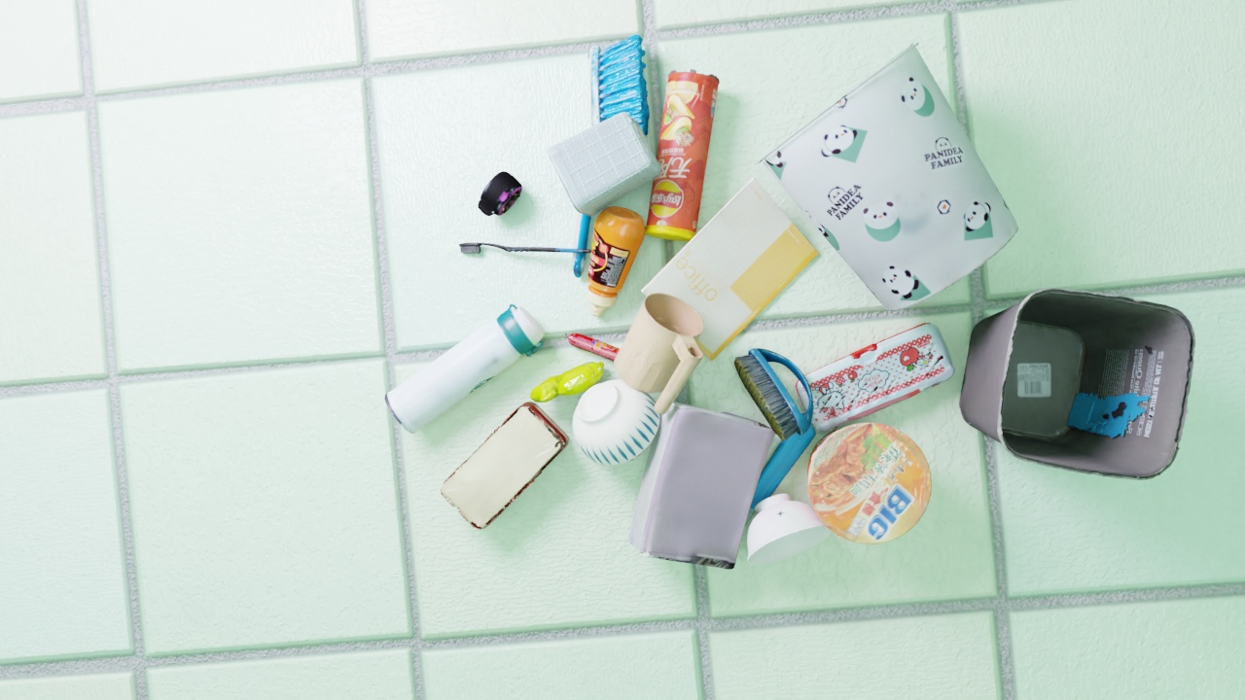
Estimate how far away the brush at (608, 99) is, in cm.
119.6
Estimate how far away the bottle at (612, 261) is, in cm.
118.0
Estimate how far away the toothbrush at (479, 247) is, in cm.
120.7
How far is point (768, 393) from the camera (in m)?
1.126
